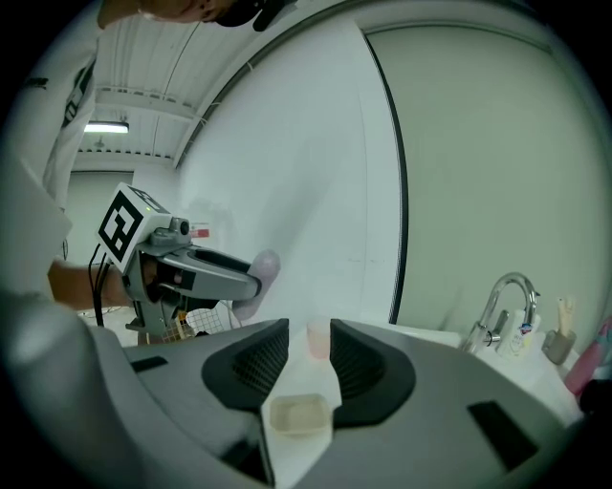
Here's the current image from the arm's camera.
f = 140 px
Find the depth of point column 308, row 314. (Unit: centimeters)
57.0 cm from the camera.
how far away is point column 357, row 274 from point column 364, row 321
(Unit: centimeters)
~16.4 cm
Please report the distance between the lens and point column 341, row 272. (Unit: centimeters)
About 47.5 cm.
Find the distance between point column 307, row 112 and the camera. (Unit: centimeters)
Approximately 50.3 cm.
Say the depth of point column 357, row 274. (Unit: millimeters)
About 445 mm.
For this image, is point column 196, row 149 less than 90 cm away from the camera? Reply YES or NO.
NO
